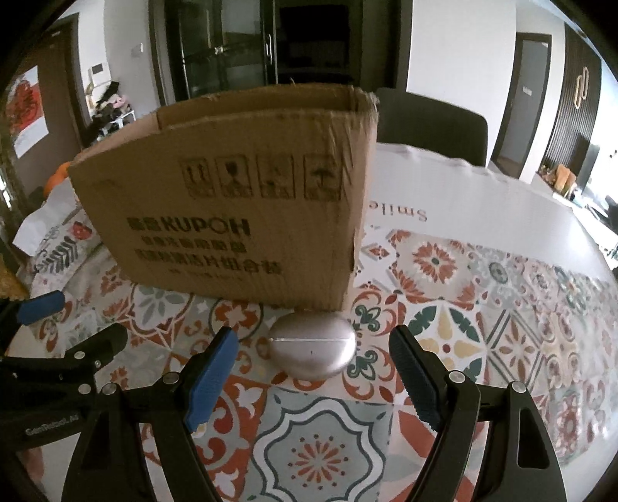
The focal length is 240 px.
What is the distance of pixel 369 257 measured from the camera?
0.236m

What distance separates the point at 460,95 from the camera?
828mm

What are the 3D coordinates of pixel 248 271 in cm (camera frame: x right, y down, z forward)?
(-4.4, 0.4, 16.2)

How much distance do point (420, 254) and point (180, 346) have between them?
25.2 centimetres

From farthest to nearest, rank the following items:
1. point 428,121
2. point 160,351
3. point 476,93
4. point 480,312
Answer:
point 476,93 → point 428,121 → point 480,312 → point 160,351

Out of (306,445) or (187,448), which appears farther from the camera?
(306,445)

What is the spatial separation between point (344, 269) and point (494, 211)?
0.334 m

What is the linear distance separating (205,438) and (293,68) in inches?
63.48

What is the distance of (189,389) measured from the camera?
2.60 inches

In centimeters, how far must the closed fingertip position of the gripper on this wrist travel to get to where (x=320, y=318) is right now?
3.8

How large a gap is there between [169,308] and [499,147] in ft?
12.777

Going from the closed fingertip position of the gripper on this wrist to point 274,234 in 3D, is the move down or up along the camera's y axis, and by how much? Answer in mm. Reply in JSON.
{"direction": "up", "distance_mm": 54}

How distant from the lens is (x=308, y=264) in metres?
0.147

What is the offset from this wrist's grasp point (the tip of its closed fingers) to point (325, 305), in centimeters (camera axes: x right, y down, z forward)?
(0.9, -0.6, 5.5)

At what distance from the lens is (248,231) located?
0.131 meters

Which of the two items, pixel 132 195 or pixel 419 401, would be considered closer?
pixel 419 401

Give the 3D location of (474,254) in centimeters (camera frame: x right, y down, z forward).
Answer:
(19.4, -1.4, 23.9)

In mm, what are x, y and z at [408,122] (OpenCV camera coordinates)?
(268, -401, 542)

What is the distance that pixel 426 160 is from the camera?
15.87 inches

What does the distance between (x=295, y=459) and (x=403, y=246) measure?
0.226 meters

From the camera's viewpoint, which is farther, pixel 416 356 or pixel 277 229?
pixel 277 229

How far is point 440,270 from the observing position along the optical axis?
0.225 metres

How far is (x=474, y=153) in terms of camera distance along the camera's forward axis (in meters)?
0.511

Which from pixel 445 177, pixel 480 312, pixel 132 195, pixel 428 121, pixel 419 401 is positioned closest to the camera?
pixel 419 401

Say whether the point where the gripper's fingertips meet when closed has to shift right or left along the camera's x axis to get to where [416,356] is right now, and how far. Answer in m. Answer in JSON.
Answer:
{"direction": "right", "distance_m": 0.041}

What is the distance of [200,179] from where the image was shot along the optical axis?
106mm

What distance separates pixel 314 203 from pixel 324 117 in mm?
43
